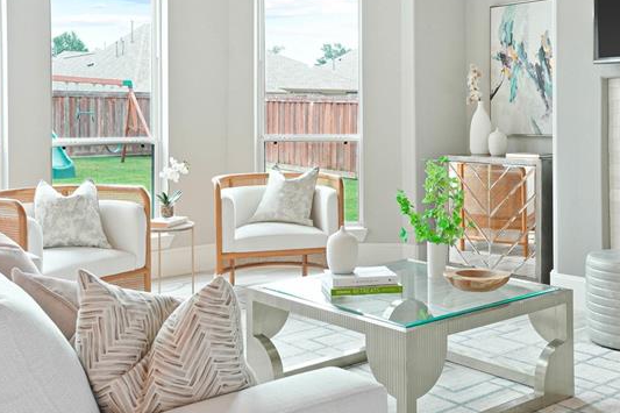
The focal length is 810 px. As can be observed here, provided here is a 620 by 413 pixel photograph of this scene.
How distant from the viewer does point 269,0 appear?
6.38 m

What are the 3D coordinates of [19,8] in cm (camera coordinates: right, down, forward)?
(-191, -131, 540)

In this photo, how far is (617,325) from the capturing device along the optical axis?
4015 mm

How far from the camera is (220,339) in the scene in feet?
5.43

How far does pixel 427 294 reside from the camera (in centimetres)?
332

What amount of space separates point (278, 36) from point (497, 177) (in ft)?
6.86

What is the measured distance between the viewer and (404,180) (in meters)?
6.28

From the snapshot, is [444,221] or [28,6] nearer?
[444,221]

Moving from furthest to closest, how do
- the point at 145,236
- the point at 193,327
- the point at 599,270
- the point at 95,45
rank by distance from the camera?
the point at 95,45, the point at 145,236, the point at 599,270, the point at 193,327

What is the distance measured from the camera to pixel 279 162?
21.4 feet

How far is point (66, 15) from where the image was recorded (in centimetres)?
572

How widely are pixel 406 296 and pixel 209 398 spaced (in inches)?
69.9

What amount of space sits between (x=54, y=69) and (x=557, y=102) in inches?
134

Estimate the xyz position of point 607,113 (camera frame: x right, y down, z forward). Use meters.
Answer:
(1.76, -0.55, 4.68)

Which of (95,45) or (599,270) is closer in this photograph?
(599,270)

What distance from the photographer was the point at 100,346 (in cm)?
164

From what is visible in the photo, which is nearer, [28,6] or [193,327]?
[193,327]

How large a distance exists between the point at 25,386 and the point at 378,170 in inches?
199

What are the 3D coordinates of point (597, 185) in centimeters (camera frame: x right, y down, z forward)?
(171, -12, 473)

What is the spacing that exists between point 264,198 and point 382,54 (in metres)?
1.56

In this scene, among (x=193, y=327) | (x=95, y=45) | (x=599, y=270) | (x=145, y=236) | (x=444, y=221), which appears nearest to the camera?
(x=193, y=327)

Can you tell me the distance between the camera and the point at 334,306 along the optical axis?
318 cm

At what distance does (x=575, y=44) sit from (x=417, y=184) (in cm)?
179
